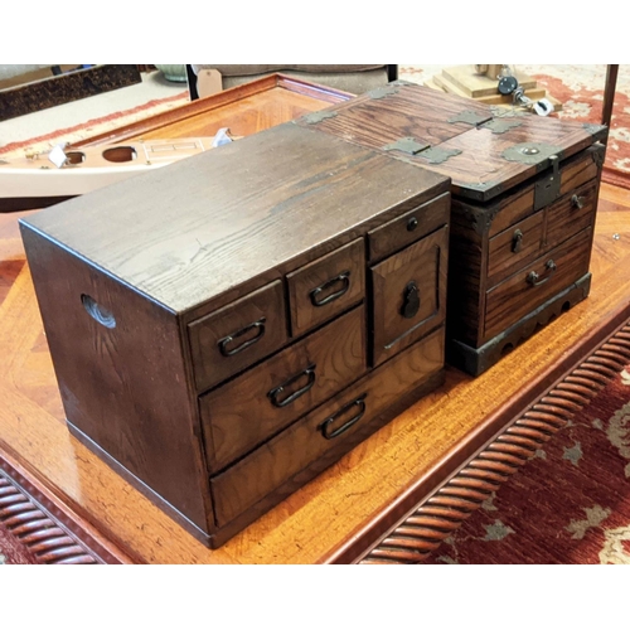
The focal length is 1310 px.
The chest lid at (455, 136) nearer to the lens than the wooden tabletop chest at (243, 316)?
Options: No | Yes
No
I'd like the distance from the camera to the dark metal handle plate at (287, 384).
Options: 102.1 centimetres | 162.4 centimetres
162.4 centimetres
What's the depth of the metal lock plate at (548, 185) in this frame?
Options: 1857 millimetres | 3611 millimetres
1857 millimetres
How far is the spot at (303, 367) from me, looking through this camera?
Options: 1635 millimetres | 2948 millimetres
1635 millimetres
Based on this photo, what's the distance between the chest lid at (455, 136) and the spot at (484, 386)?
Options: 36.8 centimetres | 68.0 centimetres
36.8 centimetres
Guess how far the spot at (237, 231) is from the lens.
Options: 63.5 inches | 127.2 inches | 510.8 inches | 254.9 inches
63.5 inches
